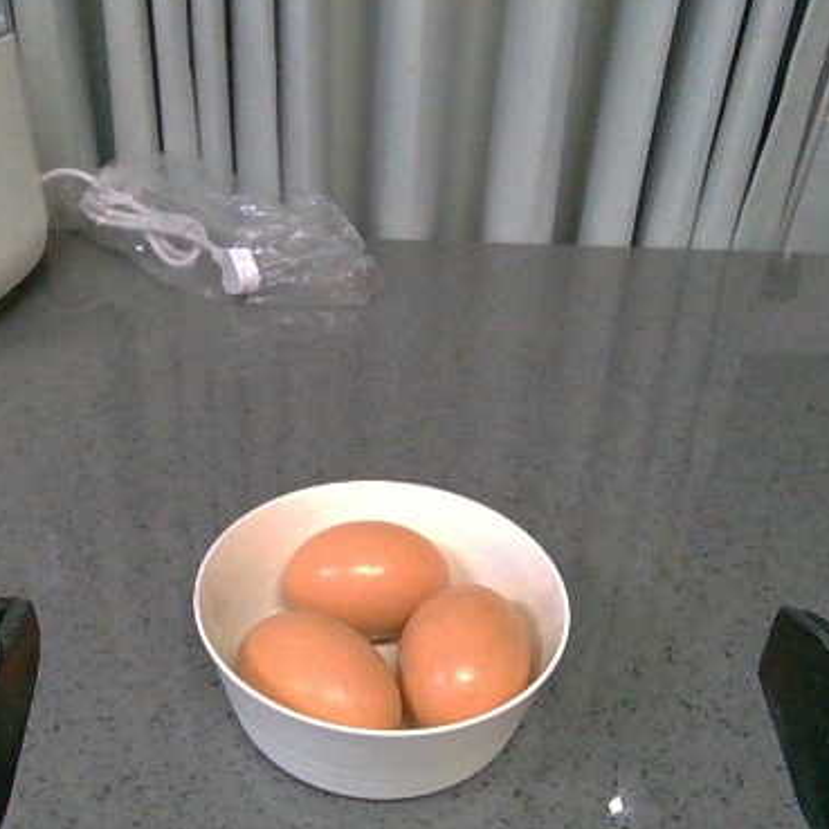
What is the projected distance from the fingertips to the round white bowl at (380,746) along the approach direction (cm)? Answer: Around 9.7 centimeters.
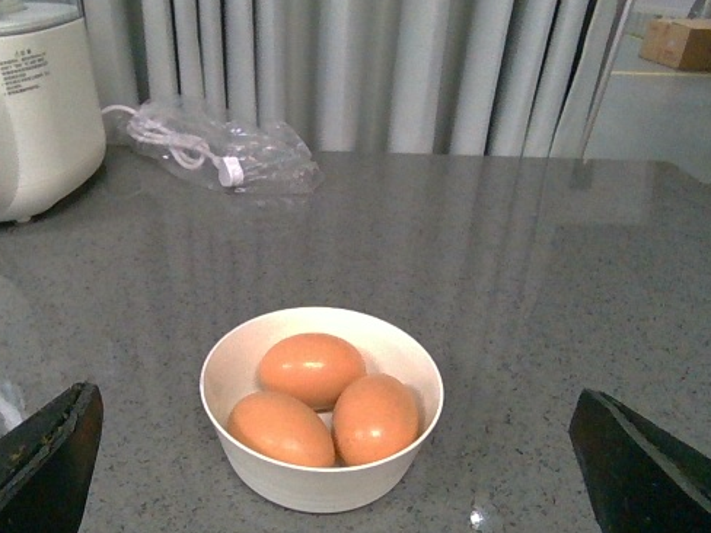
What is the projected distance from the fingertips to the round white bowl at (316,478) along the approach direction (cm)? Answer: Around 9.7 centimeters.
